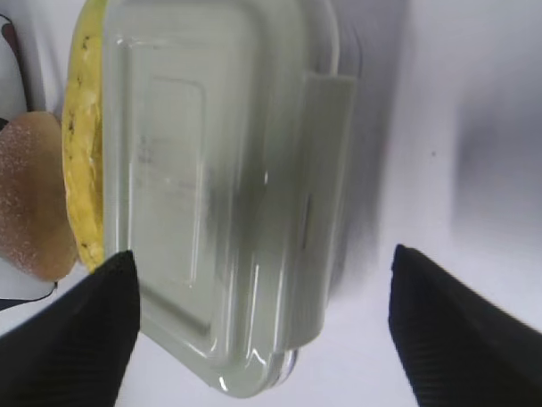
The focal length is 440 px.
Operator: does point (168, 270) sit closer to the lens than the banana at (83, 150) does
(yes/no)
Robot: Yes
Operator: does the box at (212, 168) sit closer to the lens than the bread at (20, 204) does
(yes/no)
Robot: Yes
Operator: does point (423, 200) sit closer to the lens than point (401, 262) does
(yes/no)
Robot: No
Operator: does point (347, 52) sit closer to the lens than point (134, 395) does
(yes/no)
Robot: Yes
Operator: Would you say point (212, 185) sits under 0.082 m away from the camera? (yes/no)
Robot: No
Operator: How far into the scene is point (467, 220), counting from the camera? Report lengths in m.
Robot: Approximately 0.152 m
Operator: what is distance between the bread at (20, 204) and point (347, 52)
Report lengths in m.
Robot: Approximately 0.223 m
